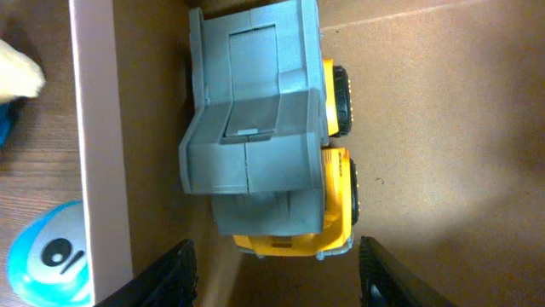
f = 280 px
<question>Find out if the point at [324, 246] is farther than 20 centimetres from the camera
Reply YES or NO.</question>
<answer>NO.</answer>
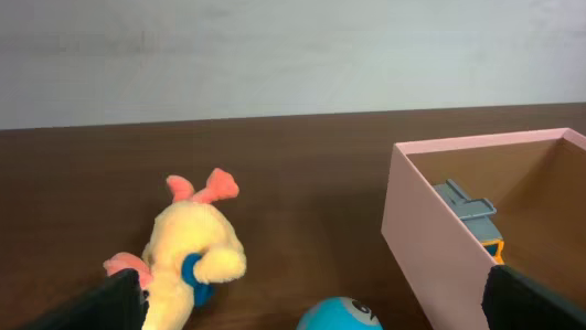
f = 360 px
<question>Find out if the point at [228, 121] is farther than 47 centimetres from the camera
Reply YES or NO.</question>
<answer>YES.</answer>
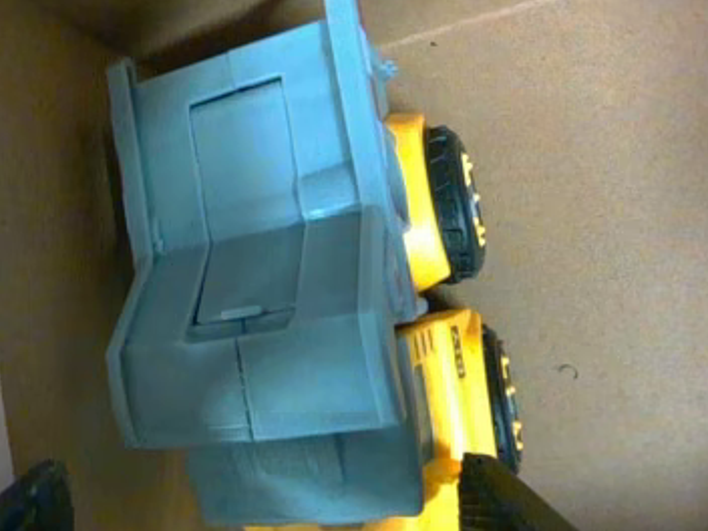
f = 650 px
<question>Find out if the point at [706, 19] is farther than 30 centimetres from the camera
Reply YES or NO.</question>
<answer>NO.</answer>
